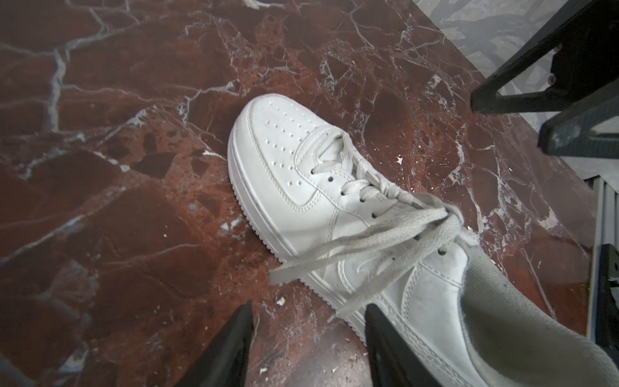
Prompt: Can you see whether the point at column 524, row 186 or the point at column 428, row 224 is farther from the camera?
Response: The point at column 524, row 186

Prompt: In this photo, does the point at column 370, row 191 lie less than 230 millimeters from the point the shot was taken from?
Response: Yes

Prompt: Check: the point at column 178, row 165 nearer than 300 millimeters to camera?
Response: Yes

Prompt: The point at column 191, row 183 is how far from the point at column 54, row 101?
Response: Around 121 millimeters

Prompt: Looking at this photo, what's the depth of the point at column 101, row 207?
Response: Around 158 millimeters

